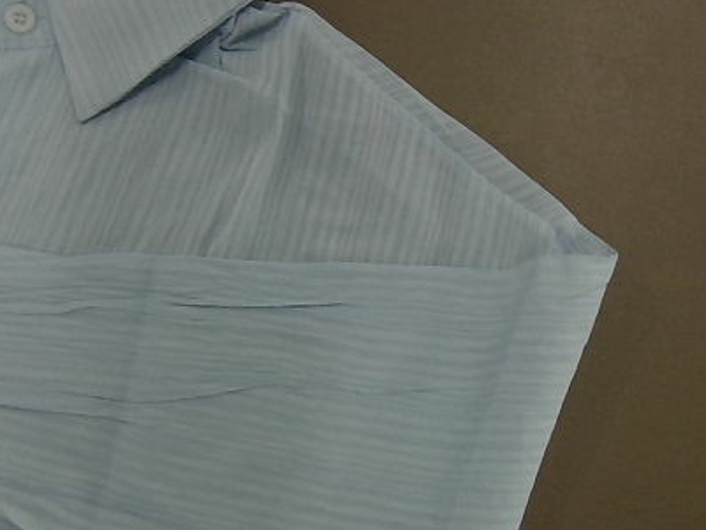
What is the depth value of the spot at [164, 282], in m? 0.336 m
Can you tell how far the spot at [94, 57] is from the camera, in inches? 13.9 in
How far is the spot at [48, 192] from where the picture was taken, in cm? 34.5 cm
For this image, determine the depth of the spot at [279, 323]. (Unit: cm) 33.3 cm
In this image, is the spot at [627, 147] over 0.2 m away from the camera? yes
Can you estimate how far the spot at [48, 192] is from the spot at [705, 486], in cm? 29.6 cm
